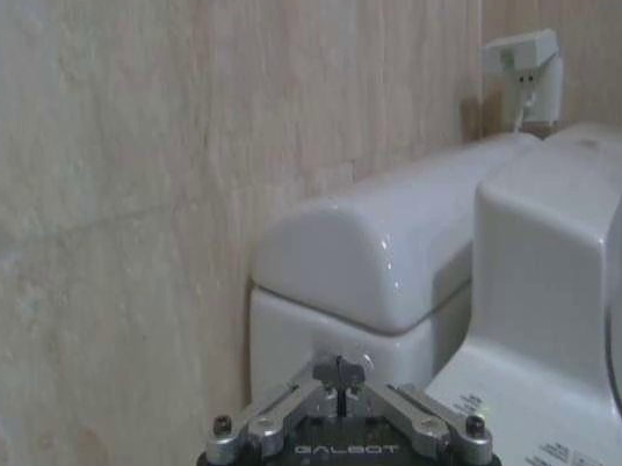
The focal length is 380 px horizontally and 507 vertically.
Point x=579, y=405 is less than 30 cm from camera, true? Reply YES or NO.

YES.

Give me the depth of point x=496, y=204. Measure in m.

0.214 m or so.

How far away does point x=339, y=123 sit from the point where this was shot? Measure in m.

0.470 m from the camera.

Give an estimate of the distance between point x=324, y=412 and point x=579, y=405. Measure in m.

0.145 m

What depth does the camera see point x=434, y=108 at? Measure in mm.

Somewhere near 660 mm.

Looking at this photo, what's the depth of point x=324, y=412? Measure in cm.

It's 14.4 cm away.

